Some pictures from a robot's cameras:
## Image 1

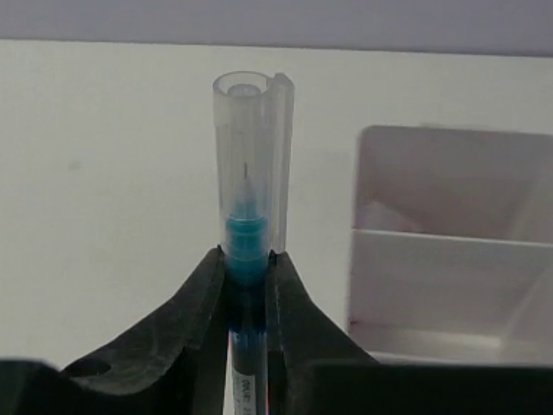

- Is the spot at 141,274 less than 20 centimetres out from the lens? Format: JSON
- {"answer": false}
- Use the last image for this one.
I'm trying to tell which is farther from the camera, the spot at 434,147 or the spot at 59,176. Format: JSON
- {"answer": "spot at 59,176"}
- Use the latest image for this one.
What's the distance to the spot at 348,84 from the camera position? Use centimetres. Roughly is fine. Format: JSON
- {"answer_cm": 47}
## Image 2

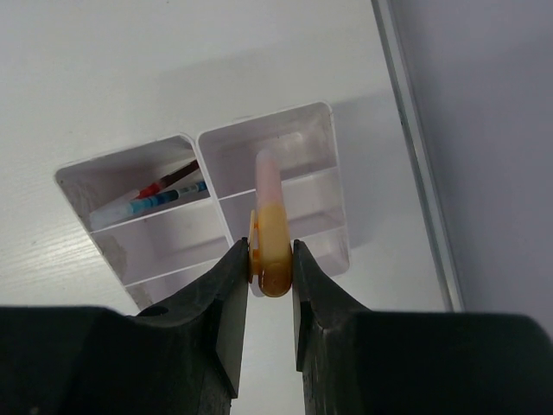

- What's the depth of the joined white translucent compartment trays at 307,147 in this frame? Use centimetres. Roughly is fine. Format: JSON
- {"answer_cm": 36}
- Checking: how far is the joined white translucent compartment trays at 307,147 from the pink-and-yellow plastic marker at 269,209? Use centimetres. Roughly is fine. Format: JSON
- {"answer_cm": 21}
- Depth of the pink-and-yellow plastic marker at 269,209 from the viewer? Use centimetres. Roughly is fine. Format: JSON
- {"answer_cm": 16}
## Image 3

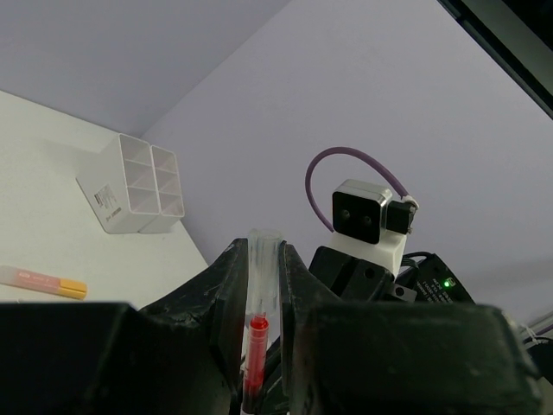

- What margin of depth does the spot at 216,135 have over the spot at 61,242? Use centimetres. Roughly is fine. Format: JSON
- {"answer_cm": 42}
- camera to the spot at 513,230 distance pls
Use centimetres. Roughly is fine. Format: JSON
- {"answer_cm": 74}
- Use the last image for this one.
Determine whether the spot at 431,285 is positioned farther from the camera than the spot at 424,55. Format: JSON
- {"answer": false}
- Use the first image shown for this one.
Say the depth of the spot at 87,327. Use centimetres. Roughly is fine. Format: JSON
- {"answer_cm": 37}
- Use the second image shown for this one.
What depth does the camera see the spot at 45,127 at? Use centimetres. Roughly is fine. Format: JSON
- {"answer_cm": 34}
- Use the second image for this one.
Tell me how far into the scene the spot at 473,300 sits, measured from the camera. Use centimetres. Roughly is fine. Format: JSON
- {"answer_cm": 40}
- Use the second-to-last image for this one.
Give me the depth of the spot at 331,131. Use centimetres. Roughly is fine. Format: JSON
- {"answer_cm": 24}
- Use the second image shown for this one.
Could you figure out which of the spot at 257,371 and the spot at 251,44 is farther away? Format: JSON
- {"answer": "spot at 251,44"}
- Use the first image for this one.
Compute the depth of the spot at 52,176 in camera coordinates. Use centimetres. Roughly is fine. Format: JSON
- {"answer_cm": 44}
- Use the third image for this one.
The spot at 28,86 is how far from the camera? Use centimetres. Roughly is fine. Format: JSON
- {"answer_cm": 69}
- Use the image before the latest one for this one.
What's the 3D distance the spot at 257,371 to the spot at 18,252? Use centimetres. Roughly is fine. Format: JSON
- {"answer_cm": 40}
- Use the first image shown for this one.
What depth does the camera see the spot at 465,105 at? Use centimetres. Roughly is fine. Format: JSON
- {"answer_cm": 45}
